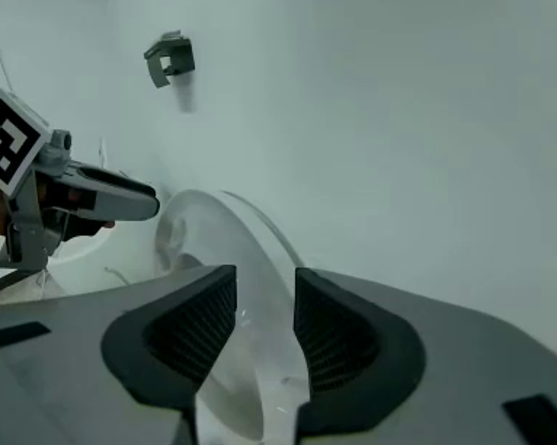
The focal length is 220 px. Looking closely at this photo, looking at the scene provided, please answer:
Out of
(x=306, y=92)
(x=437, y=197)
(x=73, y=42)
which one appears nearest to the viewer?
(x=437, y=197)

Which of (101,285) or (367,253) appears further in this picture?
(101,285)

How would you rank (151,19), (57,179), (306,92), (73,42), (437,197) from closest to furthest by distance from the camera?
(57,179)
(437,197)
(306,92)
(151,19)
(73,42)

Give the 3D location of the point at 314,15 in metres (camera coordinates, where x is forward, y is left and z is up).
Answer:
(0.274, -0.072, 0.352)

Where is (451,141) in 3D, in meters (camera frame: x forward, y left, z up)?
(0.274, -0.264, 0.106)

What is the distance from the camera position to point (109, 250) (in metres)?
0.805

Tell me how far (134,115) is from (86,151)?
1.591ft

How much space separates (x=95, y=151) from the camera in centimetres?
119.2

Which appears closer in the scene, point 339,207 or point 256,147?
point 339,207

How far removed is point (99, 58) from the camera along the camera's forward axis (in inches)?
36.82

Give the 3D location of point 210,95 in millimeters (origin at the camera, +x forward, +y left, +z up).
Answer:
(561, 204, 371)

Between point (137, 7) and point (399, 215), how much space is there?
4.115ft

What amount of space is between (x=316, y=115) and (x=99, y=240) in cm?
96.4

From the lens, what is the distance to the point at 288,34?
323mm

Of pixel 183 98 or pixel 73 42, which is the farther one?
pixel 73 42

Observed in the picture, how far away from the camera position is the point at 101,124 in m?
1.140

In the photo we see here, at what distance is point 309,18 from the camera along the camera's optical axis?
283 mm

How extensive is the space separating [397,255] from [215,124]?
60.1 cm

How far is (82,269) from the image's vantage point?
0.756 m

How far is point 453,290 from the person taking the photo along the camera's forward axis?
39.7cm

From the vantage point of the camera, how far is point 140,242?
0.915 metres

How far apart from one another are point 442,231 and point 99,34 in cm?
199.5

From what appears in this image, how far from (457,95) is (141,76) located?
1210 mm
